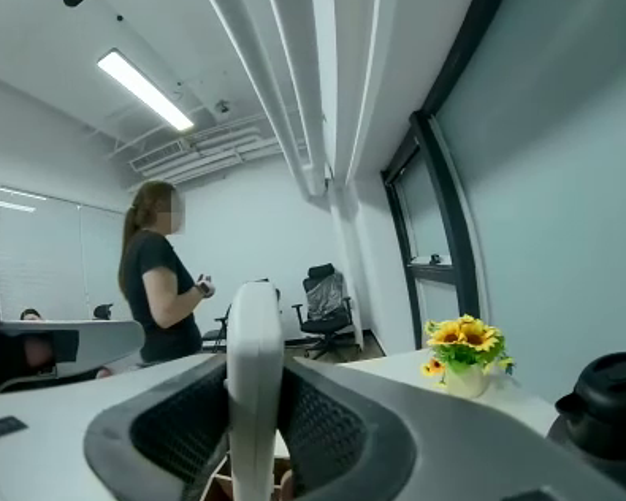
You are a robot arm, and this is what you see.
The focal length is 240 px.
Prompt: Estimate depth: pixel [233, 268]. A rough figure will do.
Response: Around 3.3 m.

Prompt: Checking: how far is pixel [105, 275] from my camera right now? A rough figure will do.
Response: Roughly 2.4 m from the viewpoint.

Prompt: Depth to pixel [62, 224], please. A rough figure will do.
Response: Maybe 1.9 m.

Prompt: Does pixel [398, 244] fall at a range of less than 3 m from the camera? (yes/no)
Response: yes

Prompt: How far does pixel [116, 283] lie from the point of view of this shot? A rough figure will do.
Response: Around 2.6 m.

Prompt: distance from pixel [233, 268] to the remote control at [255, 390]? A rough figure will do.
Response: Close to 3.4 m.

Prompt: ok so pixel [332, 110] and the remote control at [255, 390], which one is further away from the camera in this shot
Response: Pixel [332, 110].

